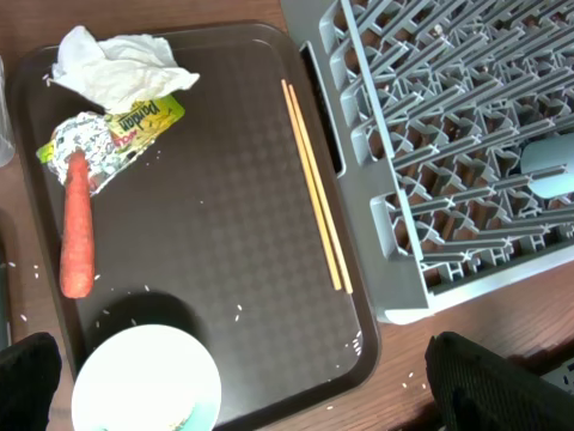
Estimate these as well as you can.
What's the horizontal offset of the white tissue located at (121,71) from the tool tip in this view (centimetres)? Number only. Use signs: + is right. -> -11.9
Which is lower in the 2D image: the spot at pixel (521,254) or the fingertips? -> the fingertips
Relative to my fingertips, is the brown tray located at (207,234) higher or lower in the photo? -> higher
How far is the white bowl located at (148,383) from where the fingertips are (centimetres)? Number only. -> 29.5
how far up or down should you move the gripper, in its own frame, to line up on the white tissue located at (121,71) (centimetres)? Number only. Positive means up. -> 3.3
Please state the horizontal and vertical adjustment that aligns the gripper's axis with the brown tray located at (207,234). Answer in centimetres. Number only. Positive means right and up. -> (-3.9, -11.7)
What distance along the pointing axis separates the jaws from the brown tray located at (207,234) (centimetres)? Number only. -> 27.4
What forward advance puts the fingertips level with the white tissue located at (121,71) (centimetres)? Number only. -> 32.1
